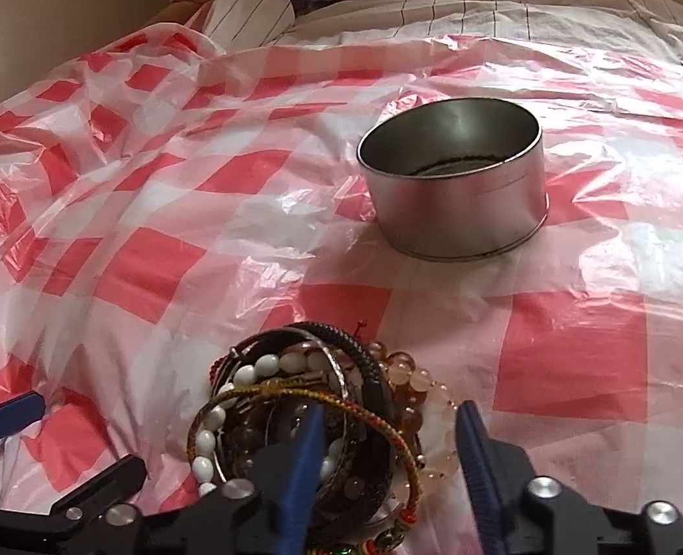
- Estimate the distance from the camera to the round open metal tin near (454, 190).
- About 16.4 cm
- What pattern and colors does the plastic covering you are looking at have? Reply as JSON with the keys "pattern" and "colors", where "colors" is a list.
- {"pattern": "checked", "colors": ["red", "white"]}
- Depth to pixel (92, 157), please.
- About 42.9 cm
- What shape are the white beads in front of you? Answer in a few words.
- Rounded, roughly ball-shaped
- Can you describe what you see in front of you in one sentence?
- A pile of beaded and braided bracelets sits near my gripper, with an open silver metal tin behind it, on a shiny red-and-white checked plastic sheet.
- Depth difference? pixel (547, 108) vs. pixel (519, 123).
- About 7.9 cm
